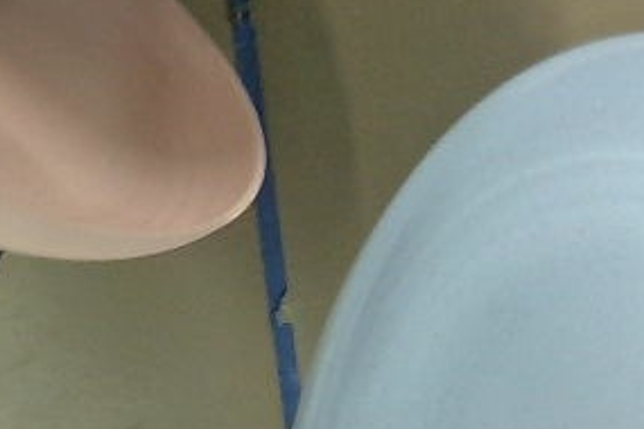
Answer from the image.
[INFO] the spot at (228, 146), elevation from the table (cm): 9.0
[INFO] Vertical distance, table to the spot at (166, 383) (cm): 0.0
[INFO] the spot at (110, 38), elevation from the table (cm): 5.0
